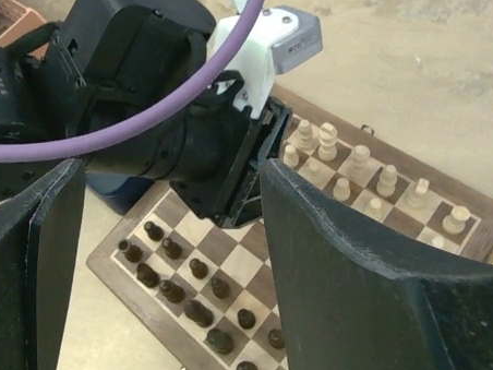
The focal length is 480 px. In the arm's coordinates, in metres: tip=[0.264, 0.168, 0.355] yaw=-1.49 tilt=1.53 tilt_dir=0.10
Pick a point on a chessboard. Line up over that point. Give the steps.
Chessboard: pixel (185, 270)
Going straight down, the gripper lands at: (276, 358)
Offset right in the picture ≈ -0.075 m
Offset up in the picture ≈ 0.076 m
Picture right, in the arm's axes = (cos(yaw), sin(yaw)) = (cos(-1.49), sin(-1.49)) = (0.081, -0.997)
Picture up, in the arm's axes = (-sin(yaw), cos(yaw)) = (0.997, 0.081)
Move = offset right × picture right + offset up × picture up = -0.075 × (0.081, -0.997) + 0.076 × (0.997, 0.081) = (0.070, 0.081) m
Goal = tip + move = (0.264, 0.168) + (0.070, 0.081) = (0.334, 0.249) m
Distance to move = √(0.070² + 0.081²) = 0.107 m
Lined up before the move (within 0.02 m)? 0.107 ≥ 0.02, so no
